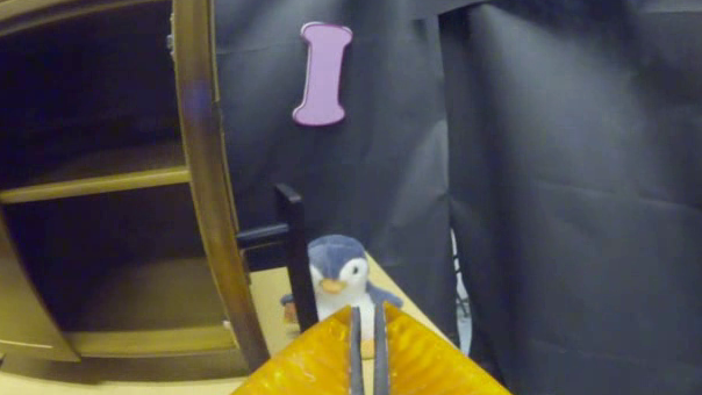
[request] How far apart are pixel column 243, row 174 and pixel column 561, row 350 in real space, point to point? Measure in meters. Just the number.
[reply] 0.937
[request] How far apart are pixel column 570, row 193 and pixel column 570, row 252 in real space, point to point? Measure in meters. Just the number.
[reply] 0.127
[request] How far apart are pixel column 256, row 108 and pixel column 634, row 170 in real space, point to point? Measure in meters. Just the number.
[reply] 0.878
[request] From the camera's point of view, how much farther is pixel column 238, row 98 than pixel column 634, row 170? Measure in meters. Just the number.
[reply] 0.458
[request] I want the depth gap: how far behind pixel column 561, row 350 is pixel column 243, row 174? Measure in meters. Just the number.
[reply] 0.367
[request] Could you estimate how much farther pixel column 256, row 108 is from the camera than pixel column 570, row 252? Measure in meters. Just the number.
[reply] 0.348
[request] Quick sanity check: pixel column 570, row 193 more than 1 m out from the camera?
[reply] Nope.
